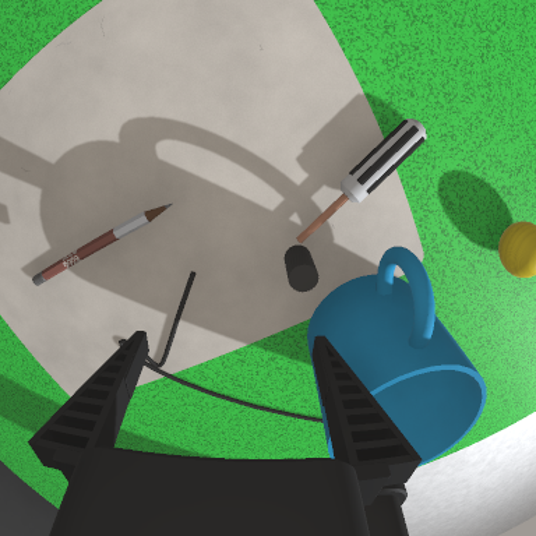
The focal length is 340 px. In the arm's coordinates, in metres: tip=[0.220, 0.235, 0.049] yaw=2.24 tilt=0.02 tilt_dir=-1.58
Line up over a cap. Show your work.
Cap: at (300, 268)
Spot straight below the gripper: (235, 288)
Offset right in the image ~ 0.037 m
Offset up in the image ~ 0.029 m
Image right, in the arm's axes = (cos(yaw), sin(yaw)) = (cos(2.24), sin(2.24)) = (-0.620, 0.784)
Image up, in the arm's axes = (-sin(yaw), cos(yaw)) = (-0.784, -0.620)
Move = offset right * image right + offset up * image up = 0.037 * (-0.620, 0.784) + 0.029 * (-0.784, -0.620) = (-0.046, 0.011) m
Goal = tip + move = (0.220, 0.235) + (-0.046, 0.011) = (0.174, 0.246) m
Length of the move = sqrt((-0.046)**2 + 0.011**2) = 0.047 m
Lined up before moving (within 0.02 m)? 0.047 >= 0.02, so no
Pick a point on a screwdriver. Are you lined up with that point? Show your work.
Screwdriver: at (374, 169)
Spot straight below the gripper: (235, 288)
Offset right in the image ~ 0.076 m
Offset up in the image ~ 0.084 m
Image right, in the arm's axes = (cos(yaw), sin(yaw)) = (cos(2.24), sin(2.24)) = (-0.620, 0.784)
Image up, in the arm's axes = (-sin(yaw), cos(yaw)) = (-0.784, -0.620)
Move = offset right * image right + offset up * image up = 0.076 * (-0.620, 0.784) + 0.084 * (-0.784, -0.620) = (-0.113, 0.008) m
Goal = tip + move = (0.220, 0.235) + (-0.113, 0.008) = (0.107, 0.243) m
Length of the move = sqrt((-0.113)**2 + 0.008**2) = 0.113 m
Lined up (within 0.02 m)? 0.113 >= 0.02, so no
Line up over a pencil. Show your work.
Pencil: at (98, 243)
Spot straight below the gripper: (235, 288)
Offset right in the image ~ -0.088 m
Offset up in the image ~ 0.032 m
Image right, in the arm's axes = (cos(yaw), sin(yaw)) = (cos(2.24), sin(2.24)) = (-0.620, 0.784)
Image up, in the arm's axes = (-sin(yaw), cos(yaw)) = (-0.784, -0.620)
Move = offset right * image right + offset up * image up = -0.088 * (-0.620, 0.784) + 0.032 * (-0.784, -0.620) = (0.029, -0.089) m
Goal = tip + move = (0.220, 0.235) + (0.029, -0.089) = (0.249, 0.146) m
Length of the move = sqrt(0.029**2 + (-0.089)**2) = 0.094 m
Lined up before moving (within 0.02 m)? 0.094 >= 0.02, so no
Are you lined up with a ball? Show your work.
Ball: at (524, 249)
Spot straight below the gripper: (235, 288)
Offset right in the image ~ 0.187 m
Offset up in the image ~ 0.050 m
Image right, in the arm's axes = (cos(yaw), sin(yaw)) = (cos(2.24), sin(2.24)) = (-0.620, 0.784)
Image up, in the arm's axes = (-sin(yaw), cos(yaw)) = (-0.784, -0.620)
Move = offset right * image right + offset up * image up = 0.187 * (-0.620, 0.784) + 0.050 * (-0.784, -0.620) = (-0.155, 0.116) m
Goal = tip + move = (0.220, 0.235) + (-0.155, 0.116) = (0.065, 0.351) m
Length of the move = sqrt((-0.155)**2 + 0.116**2) = 0.194 m
Lined up (within 0.02 m)? 0.194 >= 0.02, so no
